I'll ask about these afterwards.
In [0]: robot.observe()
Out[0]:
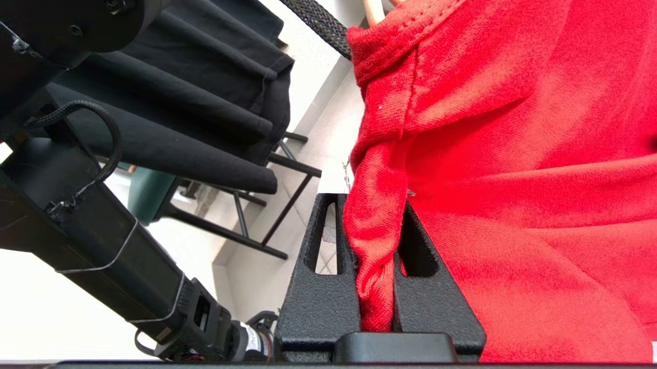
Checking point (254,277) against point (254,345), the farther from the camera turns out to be point (254,277).
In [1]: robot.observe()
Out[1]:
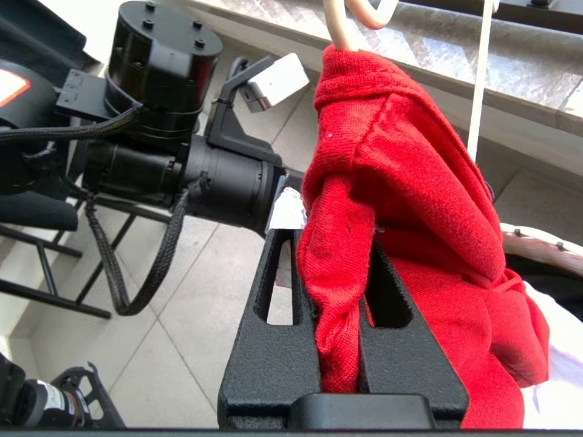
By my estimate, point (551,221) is 65 centimeters from the camera.
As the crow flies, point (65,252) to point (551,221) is 164 centimeters.
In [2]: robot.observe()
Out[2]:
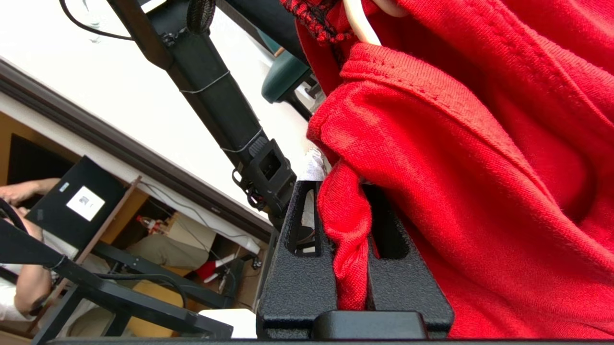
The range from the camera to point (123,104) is 129 centimeters.
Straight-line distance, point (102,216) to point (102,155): 28 centimeters.
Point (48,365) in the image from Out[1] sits 150 centimeters from the camera.
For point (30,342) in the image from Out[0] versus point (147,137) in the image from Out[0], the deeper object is point (30,342) in the image from Out[0].
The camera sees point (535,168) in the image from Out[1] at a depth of 69 centimeters.
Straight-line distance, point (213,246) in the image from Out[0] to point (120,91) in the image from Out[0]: 140 centimeters.
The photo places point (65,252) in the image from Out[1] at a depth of 156 centimeters.
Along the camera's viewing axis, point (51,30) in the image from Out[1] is 72 centimeters out.
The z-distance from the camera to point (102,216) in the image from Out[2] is 120 centimeters.
